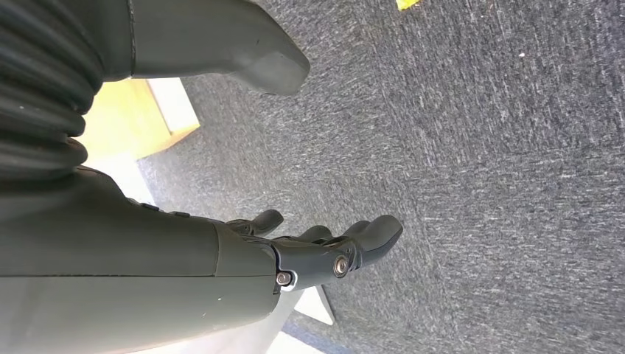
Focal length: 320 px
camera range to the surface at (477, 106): 60.6 centimeters
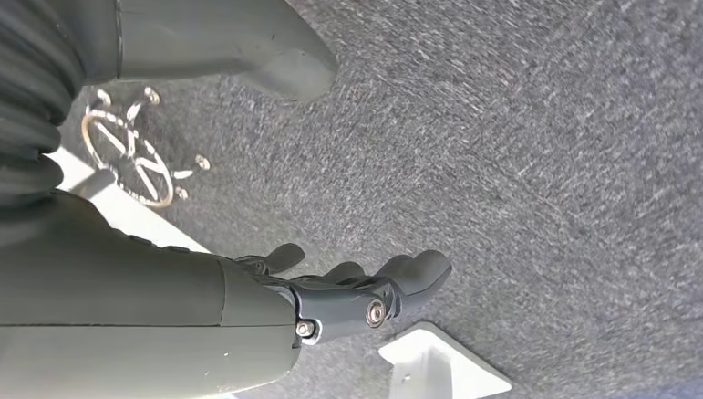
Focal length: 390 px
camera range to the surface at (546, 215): 81.0 centimeters
